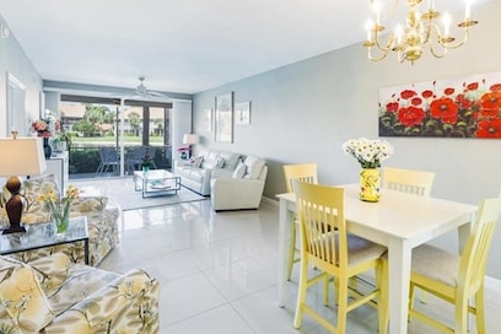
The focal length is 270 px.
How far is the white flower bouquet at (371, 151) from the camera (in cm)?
202.3
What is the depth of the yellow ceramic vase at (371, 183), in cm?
204.5
